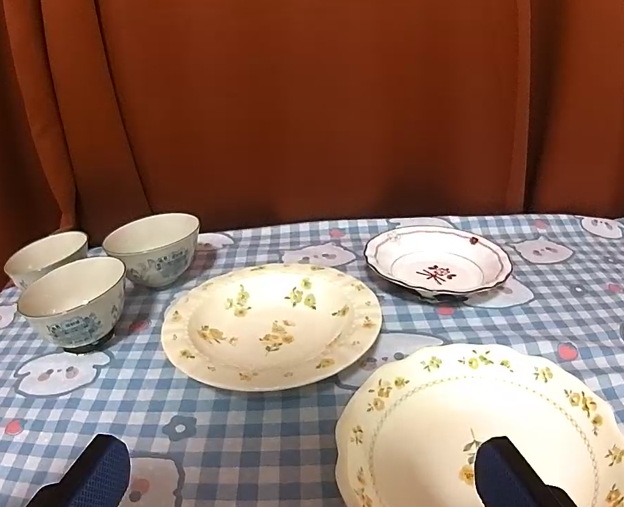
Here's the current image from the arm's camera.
Work out how far the red motif at <437, 264> is from the camera's viewpoint. Use a full sentence.
The photo places the red motif at <437, 264> at a depth of 521 mm.
If I drew a straight line from the red motif at <437, 264> to the surface at <446, 370>, how long would it be? Reply in plain English.
Straight-line distance, the red motif at <437, 264> to the surface at <446, 370>: 219 mm.
Is the distance from the camera to the surface at <522, 2> smaller than the distance from the camera to the surface at <446, 370>? True or false?
false
Tell me how far into the scene the surface at <257, 118> sits, measured from the camera. Use a full sentence.
From the lens, the surface at <257, 118> is about 589 mm away.
